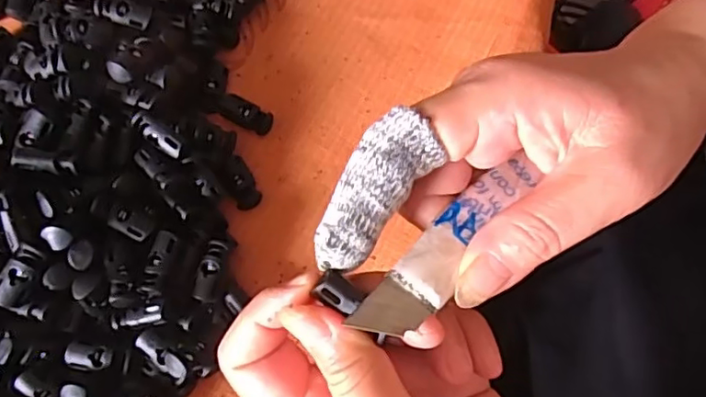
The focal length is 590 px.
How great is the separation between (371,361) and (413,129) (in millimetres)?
71

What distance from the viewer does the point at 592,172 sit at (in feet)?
0.567

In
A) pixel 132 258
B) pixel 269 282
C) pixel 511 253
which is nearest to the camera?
pixel 511 253

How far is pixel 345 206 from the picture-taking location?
0.178 metres

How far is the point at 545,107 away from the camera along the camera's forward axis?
0.177 m

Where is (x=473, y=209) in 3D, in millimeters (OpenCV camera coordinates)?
(41, 4, 198)

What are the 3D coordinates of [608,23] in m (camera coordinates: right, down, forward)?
(0.268, -0.184, 0.619)

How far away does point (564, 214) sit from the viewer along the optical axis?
17.3 cm

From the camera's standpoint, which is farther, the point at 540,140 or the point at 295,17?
the point at 295,17

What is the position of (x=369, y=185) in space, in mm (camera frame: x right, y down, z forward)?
(5, -4, 177)

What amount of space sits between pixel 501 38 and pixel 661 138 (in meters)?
0.164

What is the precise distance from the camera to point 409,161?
0.178 metres

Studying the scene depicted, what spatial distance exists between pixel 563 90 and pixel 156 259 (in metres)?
0.178

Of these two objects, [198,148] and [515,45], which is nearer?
[198,148]

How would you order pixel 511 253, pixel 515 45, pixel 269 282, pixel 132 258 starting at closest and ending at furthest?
1. pixel 511 253
2. pixel 132 258
3. pixel 269 282
4. pixel 515 45

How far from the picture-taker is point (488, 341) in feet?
0.650

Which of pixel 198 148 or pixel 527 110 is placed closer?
pixel 527 110

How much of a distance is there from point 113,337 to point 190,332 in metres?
0.032

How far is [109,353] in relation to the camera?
0.251m

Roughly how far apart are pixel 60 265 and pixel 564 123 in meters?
0.204

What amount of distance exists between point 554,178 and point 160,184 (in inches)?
6.63

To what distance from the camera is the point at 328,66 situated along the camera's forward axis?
32.3 centimetres

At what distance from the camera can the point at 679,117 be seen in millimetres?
180
